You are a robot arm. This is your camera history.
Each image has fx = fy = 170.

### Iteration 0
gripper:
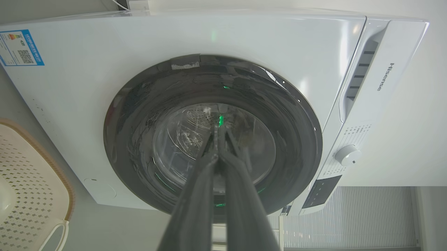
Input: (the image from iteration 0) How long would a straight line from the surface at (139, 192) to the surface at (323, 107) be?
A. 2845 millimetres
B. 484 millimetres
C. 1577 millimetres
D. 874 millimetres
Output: B.
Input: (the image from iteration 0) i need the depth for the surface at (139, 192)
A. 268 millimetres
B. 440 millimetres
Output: B.

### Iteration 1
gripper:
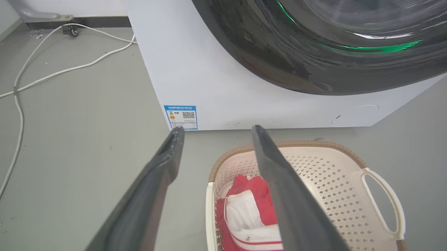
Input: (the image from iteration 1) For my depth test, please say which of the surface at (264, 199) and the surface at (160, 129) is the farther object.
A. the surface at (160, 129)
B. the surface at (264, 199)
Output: A.
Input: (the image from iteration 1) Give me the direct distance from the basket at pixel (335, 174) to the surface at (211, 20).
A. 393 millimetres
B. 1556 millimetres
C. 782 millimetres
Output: A.

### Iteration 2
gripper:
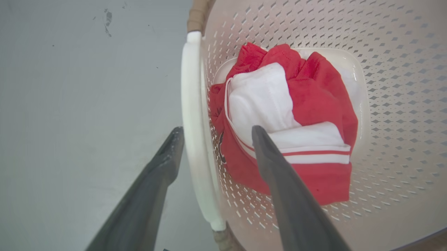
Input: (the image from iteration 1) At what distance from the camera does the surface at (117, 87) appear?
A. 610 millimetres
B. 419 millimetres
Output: A.
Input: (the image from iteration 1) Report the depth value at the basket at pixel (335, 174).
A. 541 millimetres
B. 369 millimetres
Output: B.
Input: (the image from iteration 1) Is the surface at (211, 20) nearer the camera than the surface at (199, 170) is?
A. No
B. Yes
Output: B.
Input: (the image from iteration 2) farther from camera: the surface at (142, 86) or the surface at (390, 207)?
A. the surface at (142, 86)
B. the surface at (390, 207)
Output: A.
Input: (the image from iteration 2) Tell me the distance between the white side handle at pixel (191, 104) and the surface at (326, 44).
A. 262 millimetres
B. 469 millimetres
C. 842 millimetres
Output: A.
